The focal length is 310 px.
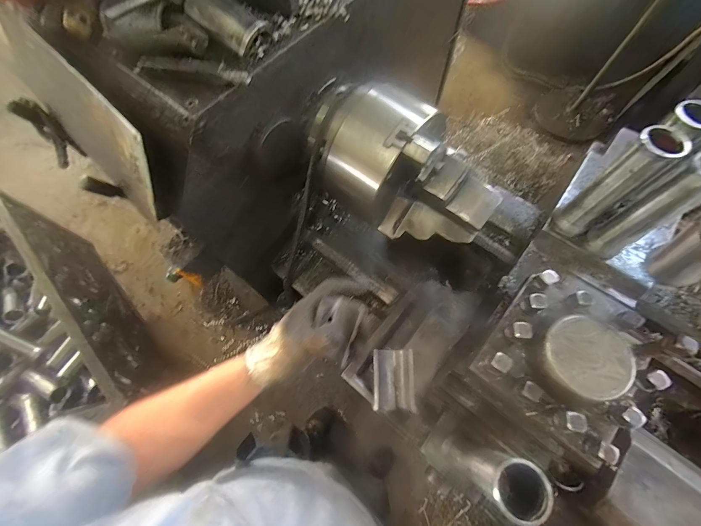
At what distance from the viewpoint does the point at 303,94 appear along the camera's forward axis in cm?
45.9

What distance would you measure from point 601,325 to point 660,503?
238 mm

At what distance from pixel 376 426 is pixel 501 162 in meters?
1.12

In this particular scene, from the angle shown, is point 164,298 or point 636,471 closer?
point 636,471

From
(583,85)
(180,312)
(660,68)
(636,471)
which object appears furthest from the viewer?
(583,85)

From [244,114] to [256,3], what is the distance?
0.538ft

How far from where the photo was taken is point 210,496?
26.9cm

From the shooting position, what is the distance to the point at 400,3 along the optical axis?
1.764 ft

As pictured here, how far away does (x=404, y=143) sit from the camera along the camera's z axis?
1.342 ft

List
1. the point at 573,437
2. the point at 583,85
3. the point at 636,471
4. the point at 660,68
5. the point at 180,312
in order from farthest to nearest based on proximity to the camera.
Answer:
the point at 583,85
the point at 660,68
the point at 180,312
the point at 636,471
the point at 573,437

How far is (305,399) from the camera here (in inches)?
51.59

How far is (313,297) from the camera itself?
37.2cm

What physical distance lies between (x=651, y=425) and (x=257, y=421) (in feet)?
4.05

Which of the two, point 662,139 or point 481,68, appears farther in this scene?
point 481,68

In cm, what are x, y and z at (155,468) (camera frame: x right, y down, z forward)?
(-21.8, 23.0, 34.3)

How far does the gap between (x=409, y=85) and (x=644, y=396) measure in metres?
0.81

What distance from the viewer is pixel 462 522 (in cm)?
112.1

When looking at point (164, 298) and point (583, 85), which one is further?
point (583, 85)

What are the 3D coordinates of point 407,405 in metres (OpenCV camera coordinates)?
(0.088, 0.220, 0.473)

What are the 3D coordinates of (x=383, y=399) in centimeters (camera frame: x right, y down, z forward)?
(5.3, 21.8, 49.0)

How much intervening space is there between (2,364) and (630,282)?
5.101 feet

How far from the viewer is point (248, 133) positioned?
42.9cm

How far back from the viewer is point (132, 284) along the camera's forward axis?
147.0cm
